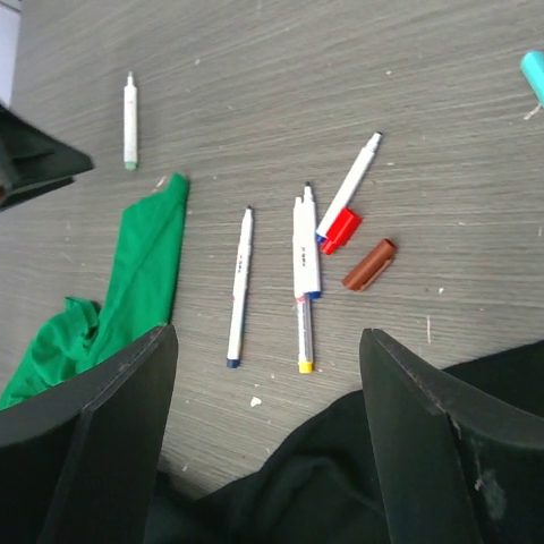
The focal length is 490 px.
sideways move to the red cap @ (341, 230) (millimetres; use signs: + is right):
48
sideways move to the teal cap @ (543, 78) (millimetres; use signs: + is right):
145
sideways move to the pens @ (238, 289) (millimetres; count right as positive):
-26
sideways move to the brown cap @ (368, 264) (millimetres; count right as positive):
64
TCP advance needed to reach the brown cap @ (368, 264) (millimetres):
128
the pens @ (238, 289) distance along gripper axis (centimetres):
16.4
